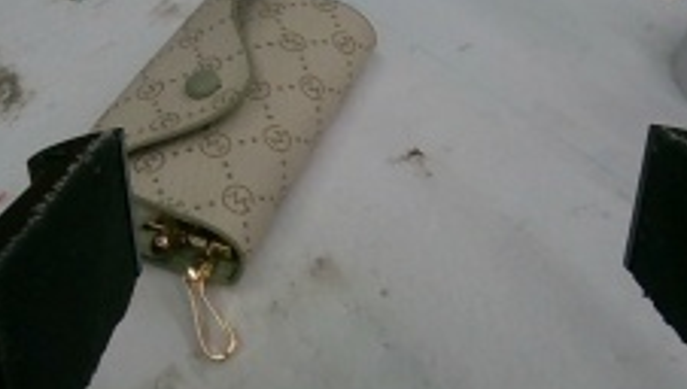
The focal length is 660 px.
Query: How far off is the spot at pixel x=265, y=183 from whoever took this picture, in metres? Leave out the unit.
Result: 0.185
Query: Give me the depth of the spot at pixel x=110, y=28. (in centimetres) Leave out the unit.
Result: 26.5
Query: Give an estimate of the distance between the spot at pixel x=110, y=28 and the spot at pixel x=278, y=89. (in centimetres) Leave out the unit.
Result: 10.4
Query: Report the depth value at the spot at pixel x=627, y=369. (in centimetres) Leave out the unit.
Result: 16.5
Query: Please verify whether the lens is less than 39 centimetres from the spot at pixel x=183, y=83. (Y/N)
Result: Y.
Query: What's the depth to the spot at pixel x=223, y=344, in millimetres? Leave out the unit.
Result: 173
